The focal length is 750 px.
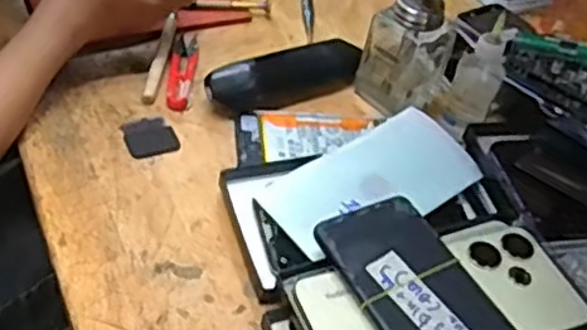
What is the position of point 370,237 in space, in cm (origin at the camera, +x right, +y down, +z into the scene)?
(4.6, 4.4, 48.1)

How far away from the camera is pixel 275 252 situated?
508mm

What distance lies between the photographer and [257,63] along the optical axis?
1.986 ft

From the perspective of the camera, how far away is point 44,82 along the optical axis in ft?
1.853

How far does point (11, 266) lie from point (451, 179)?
35.8cm

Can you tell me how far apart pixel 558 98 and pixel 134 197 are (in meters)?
0.339

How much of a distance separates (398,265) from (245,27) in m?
0.315

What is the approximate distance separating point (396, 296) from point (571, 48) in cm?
30.8

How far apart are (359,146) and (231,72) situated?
0.118 metres

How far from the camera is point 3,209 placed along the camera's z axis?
62.5 centimetres

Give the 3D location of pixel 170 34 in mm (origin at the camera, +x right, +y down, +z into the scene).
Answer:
(-110, -116, 658)

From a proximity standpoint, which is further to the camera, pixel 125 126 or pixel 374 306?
pixel 125 126

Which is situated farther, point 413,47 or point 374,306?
point 413,47

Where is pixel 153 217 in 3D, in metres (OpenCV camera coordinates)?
(-0.099, 0.037, 0.523)

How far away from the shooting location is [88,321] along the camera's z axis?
0.458 m

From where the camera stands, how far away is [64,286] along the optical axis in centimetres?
47.3

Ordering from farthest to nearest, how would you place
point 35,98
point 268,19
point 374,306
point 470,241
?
point 268,19
point 35,98
point 470,241
point 374,306

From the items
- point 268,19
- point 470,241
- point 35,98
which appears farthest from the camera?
point 268,19

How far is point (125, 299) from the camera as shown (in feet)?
1.559

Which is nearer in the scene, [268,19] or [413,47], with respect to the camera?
[413,47]

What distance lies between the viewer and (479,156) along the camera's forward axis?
583mm

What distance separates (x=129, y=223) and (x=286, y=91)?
17.9 cm

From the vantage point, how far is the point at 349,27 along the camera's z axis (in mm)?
729
